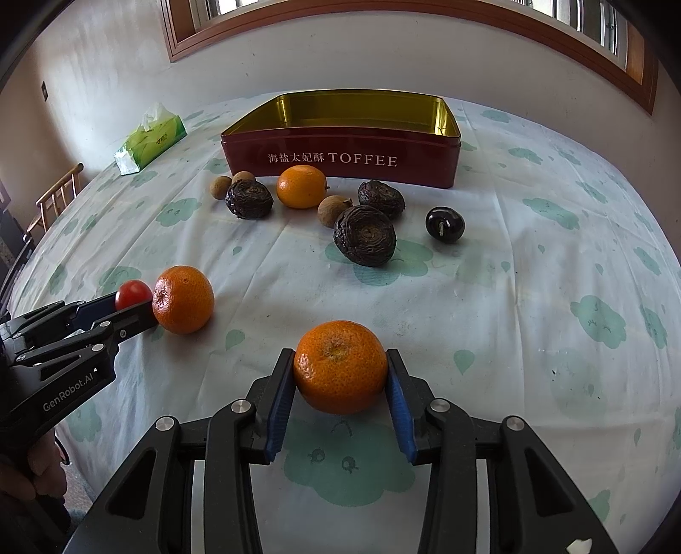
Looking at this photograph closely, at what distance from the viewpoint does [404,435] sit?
0.071m

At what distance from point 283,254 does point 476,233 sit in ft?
0.473

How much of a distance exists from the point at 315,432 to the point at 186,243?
182mm

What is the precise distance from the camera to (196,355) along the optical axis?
136 mm

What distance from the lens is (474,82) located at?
427 millimetres

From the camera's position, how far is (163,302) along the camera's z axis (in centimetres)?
12.4

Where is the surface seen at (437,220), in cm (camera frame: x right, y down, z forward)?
(6.5, -4.6, 16.2)

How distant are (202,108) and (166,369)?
0.763m

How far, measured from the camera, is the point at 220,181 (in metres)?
0.214

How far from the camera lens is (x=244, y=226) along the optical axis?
0.653 feet

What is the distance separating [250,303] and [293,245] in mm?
52

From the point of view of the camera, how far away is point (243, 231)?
195mm

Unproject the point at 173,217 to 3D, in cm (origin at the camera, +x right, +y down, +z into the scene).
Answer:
(-17.2, -7.5, 22.3)

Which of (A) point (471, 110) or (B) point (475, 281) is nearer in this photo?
(B) point (475, 281)

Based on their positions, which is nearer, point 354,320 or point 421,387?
point 421,387

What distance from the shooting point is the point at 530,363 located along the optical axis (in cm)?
11.7

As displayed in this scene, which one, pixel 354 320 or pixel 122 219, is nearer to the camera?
pixel 354 320

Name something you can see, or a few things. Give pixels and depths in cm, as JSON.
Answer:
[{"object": "mandarin", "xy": [340, 366], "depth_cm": 9.7}]
